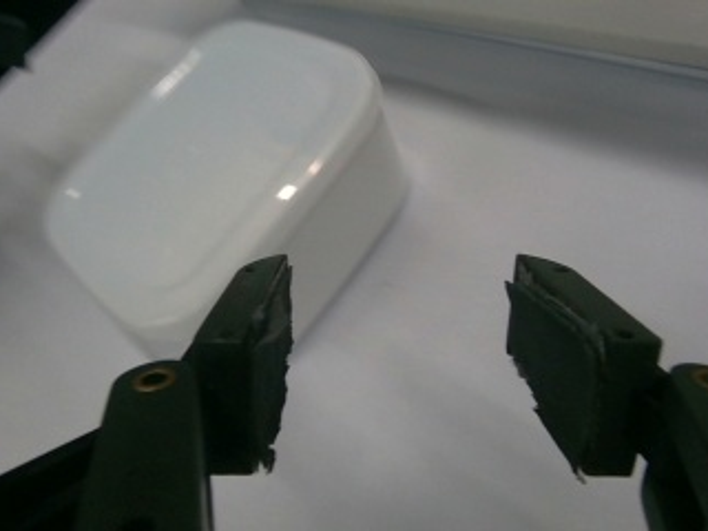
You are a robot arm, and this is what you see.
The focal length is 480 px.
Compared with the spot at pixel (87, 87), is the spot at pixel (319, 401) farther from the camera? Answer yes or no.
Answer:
No
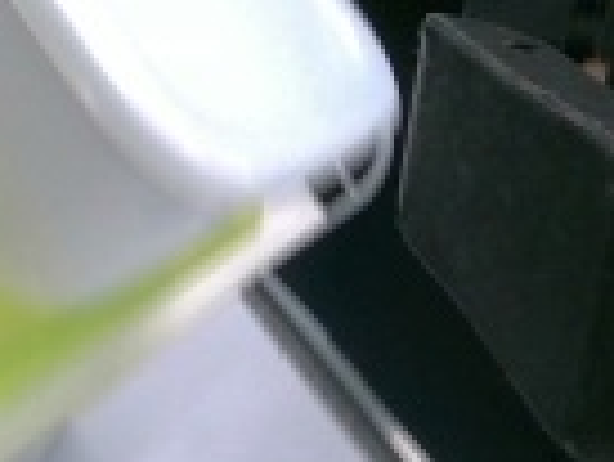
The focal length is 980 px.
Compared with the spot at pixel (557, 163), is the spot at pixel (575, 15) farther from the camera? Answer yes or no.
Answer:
Yes
